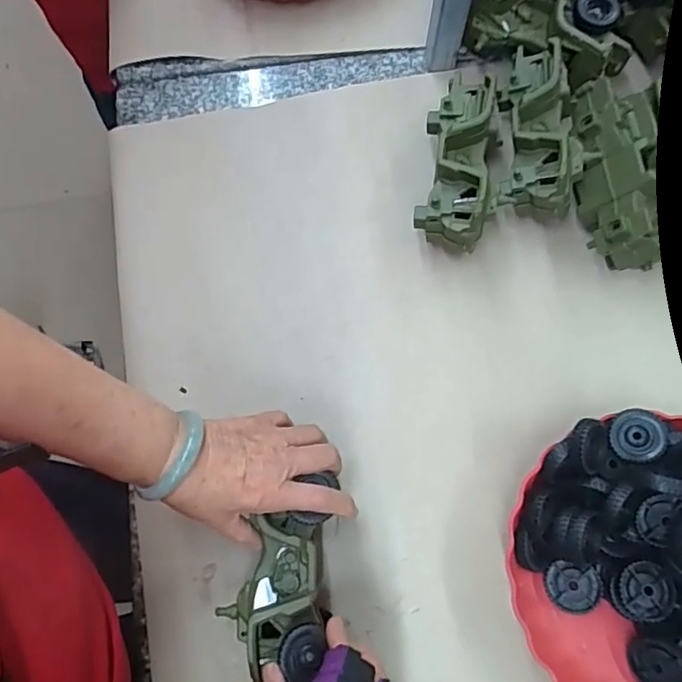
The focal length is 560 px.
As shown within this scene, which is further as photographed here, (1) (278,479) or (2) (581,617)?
(2) (581,617)

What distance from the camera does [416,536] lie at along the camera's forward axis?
19.23 inches

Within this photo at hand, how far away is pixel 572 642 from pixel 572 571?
58mm

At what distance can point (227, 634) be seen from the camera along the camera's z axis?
48.1cm

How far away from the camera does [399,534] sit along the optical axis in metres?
0.490

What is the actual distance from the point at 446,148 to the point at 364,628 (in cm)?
44.4

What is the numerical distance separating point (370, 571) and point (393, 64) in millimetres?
542

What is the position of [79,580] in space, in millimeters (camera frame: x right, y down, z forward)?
(-170, 156, 364)

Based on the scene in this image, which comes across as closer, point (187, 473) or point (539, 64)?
point (187, 473)

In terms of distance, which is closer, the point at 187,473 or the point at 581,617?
the point at 187,473

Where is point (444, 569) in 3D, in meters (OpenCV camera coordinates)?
(0.088, 0.195, 0.478)

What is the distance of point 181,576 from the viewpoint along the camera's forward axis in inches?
19.31

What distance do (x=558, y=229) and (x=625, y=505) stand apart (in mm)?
278

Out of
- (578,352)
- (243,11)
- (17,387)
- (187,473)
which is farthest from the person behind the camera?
(243,11)

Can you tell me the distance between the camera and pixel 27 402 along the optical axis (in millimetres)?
316

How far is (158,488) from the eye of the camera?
37.6cm

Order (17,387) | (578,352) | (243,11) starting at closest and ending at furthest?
(17,387)
(578,352)
(243,11)

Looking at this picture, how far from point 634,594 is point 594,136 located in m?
0.412

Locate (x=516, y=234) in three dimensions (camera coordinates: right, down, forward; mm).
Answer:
(182, -110, 580)

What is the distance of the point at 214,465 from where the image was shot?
39.1 centimetres

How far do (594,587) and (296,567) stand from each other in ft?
0.805

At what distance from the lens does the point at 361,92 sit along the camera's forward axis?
63.6cm

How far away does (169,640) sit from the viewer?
47.6 cm
